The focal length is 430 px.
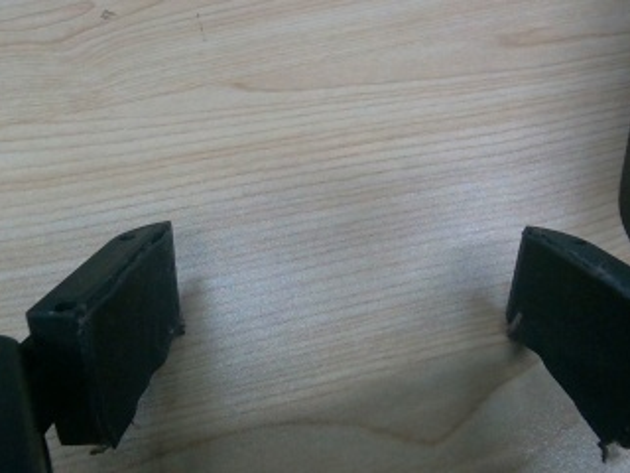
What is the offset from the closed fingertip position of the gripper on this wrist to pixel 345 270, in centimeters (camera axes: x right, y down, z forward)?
(0.3, 0.4, 3.0)

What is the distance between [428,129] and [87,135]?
127mm

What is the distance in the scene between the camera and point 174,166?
0.153 m

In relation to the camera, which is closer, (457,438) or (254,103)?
(457,438)

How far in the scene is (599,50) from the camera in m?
0.179

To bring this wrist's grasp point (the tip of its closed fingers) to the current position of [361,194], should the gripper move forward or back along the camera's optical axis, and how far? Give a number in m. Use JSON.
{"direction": "forward", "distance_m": 0.039}

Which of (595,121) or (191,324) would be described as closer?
(191,324)

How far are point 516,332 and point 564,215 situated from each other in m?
0.068

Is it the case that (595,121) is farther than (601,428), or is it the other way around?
(595,121)

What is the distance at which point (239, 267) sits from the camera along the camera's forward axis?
14.2 cm

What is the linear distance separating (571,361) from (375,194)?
0.084 meters

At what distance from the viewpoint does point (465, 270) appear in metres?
0.146

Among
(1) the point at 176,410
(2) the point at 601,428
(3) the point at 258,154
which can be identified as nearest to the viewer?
(2) the point at 601,428

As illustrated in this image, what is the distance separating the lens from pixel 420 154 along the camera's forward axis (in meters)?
0.159

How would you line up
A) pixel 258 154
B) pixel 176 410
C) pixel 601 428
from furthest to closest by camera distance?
pixel 258 154 > pixel 176 410 > pixel 601 428

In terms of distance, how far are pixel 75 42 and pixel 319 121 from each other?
0.343ft

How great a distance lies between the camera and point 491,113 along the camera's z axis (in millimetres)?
167

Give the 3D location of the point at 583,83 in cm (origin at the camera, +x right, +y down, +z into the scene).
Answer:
(10.8, -6.2, 17.4)

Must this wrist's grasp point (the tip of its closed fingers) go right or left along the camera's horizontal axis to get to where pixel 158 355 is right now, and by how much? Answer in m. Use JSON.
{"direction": "left", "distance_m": 0.041}

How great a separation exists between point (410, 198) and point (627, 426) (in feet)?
0.310

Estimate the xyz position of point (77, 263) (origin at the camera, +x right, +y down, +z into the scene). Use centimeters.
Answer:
(-8.0, 0.9, 14.1)

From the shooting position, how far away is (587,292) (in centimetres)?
8.0

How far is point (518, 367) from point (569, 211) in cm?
6.0

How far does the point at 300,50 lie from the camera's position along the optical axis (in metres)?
0.172

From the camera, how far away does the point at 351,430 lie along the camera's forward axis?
0.128m

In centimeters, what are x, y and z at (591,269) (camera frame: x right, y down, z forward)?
(5.1, 0.6, 7.9)

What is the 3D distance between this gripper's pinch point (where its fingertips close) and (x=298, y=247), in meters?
0.035
